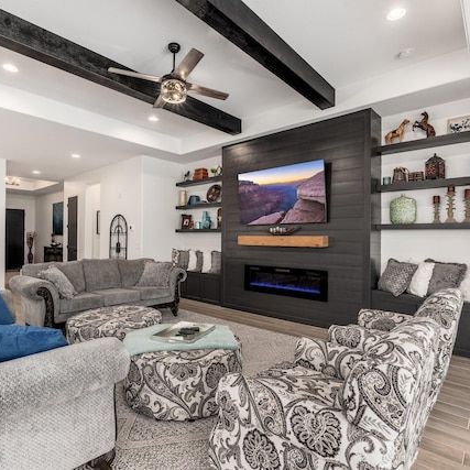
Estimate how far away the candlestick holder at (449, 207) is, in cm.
388.5
